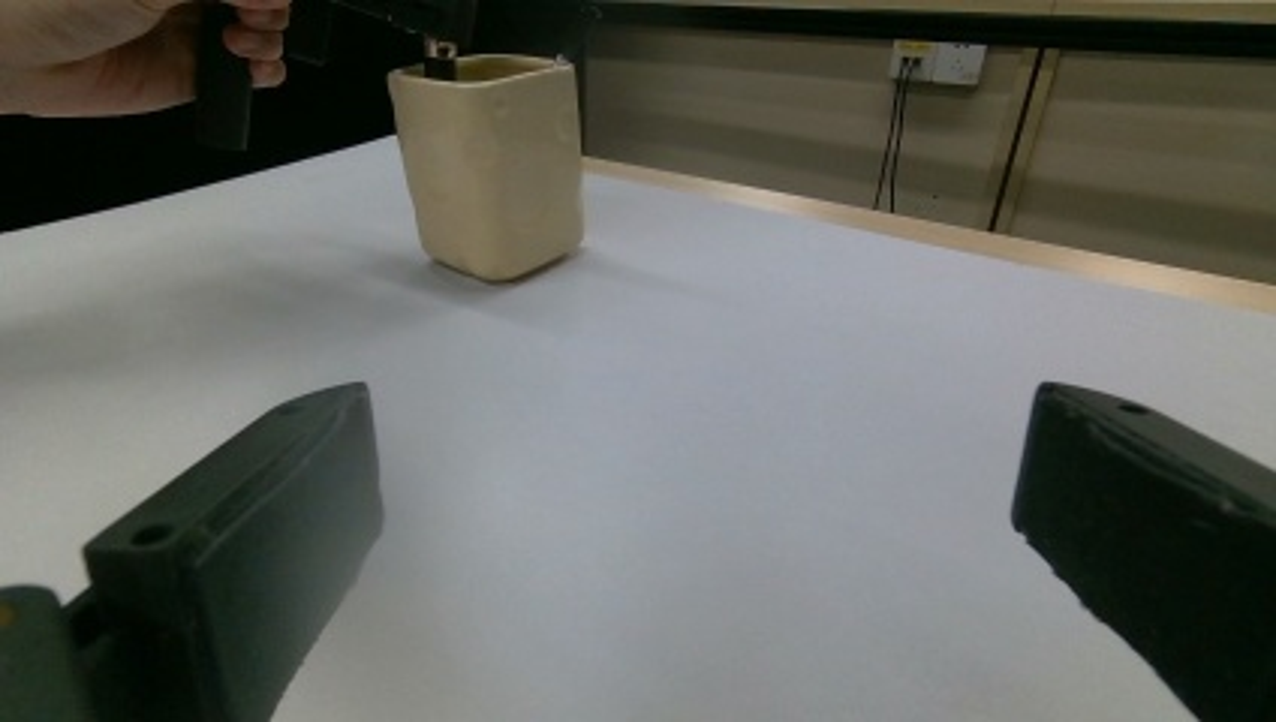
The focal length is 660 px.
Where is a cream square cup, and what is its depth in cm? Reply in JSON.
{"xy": [489, 127], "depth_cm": 32.2}
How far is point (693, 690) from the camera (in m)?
0.169
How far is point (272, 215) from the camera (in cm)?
48.1
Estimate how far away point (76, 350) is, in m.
0.322
